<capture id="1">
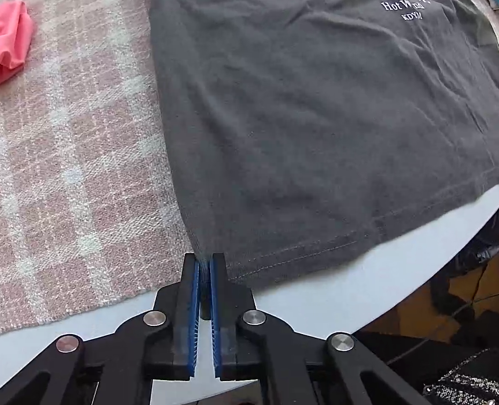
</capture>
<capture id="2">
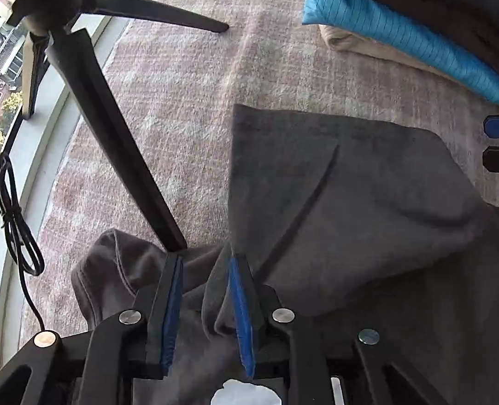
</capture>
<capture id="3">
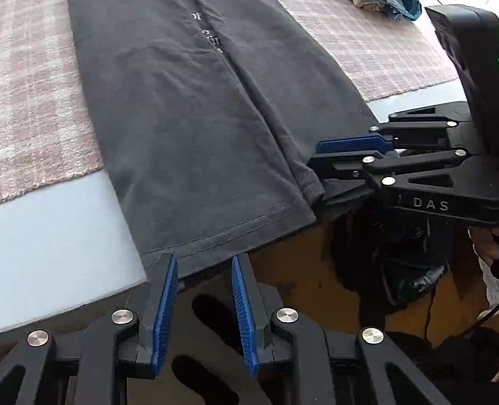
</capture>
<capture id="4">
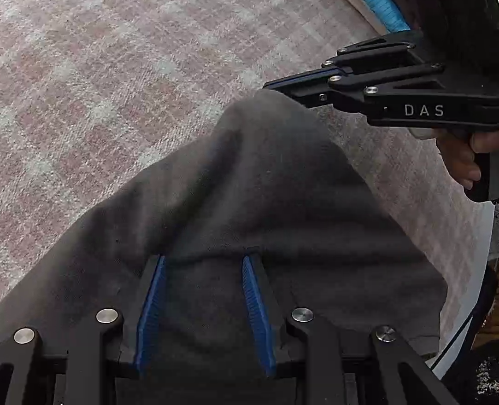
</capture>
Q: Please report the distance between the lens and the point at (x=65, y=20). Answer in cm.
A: about 12.8 cm
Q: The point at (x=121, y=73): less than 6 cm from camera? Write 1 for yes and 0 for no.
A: 0
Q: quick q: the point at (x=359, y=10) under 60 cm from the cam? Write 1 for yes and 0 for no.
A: 1
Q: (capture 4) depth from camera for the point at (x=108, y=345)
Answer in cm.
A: about 6.4 cm
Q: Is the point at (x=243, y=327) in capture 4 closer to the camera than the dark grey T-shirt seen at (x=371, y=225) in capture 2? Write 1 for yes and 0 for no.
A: 1
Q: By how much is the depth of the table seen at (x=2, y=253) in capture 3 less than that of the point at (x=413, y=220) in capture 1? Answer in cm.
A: 5.3 cm
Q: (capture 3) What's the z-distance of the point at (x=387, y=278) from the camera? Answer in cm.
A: about 64.1 cm
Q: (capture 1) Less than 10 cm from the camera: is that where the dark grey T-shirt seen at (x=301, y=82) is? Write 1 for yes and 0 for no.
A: 0
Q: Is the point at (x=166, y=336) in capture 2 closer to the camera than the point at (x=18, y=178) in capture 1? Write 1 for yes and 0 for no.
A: 1
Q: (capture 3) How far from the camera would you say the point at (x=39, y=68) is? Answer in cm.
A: about 15.3 cm
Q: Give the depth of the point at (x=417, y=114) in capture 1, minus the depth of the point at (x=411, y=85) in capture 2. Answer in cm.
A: -5.2 cm
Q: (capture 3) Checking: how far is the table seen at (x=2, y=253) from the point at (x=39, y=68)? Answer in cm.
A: about 14.2 cm
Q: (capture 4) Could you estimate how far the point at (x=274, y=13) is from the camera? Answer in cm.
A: about 20.2 cm
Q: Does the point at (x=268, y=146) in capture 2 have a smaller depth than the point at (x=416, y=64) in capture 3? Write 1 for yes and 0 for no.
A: 1
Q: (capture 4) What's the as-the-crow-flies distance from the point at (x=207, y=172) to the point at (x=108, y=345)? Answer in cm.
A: about 8.9 cm
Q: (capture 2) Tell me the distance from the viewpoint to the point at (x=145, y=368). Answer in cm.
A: about 6.0 cm
